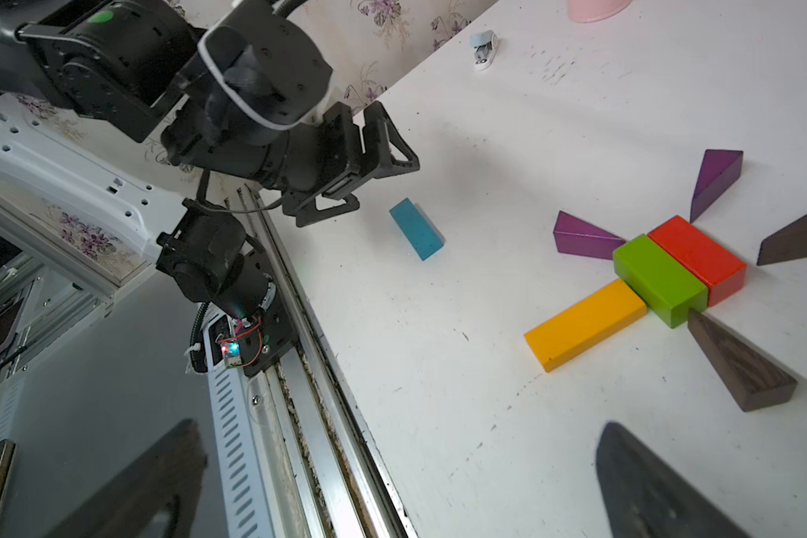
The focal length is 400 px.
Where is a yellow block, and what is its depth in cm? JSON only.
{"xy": [612, 307], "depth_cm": 31.8}
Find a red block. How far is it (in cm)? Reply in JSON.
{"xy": [679, 238], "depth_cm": 31.4}
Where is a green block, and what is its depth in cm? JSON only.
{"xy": [652, 272], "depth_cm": 30.7}
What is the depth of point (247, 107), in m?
0.243
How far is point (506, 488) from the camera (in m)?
0.284
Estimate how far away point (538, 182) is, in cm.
45.0
